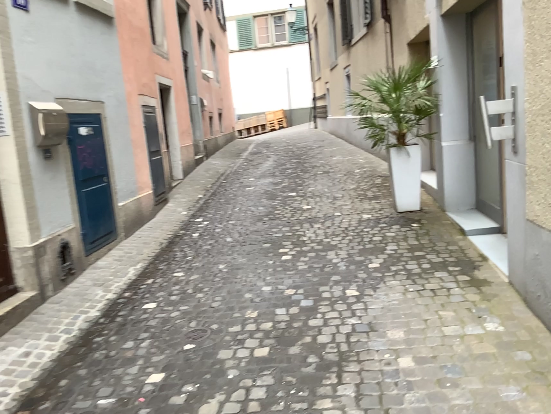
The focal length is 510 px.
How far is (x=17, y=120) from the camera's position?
12.0 feet

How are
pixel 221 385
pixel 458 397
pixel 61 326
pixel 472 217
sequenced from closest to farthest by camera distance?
pixel 458 397, pixel 221 385, pixel 61 326, pixel 472 217

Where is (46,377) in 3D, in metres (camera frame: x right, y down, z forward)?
(-1.29, 0.96, 2.86)

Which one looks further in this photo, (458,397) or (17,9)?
(17,9)

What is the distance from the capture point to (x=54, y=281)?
3.94m

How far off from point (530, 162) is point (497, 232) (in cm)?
154

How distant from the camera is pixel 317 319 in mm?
3233

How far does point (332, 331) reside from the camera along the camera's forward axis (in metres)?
3.06

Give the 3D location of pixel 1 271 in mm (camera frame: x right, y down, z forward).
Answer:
(-1975, 461, 3634)

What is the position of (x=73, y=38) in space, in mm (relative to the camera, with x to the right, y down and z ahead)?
(-1765, -1471, 4415)

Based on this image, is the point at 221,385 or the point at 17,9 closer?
the point at 221,385

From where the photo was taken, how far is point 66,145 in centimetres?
420

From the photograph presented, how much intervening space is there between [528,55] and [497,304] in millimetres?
1453

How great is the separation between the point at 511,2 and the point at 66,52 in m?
3.40

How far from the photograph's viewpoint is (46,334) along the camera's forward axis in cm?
337

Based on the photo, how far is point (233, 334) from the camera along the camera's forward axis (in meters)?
3.17

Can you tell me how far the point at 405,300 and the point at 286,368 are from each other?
1.03 metres

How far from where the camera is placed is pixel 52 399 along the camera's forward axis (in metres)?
2.66

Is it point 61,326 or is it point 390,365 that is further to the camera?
point 61,326

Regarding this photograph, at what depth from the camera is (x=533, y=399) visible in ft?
7.48

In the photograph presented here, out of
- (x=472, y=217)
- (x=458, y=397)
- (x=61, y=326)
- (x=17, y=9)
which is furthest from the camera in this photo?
(x=472, y=217)

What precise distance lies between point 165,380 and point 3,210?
188 centimetres

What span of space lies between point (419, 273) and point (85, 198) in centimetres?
287
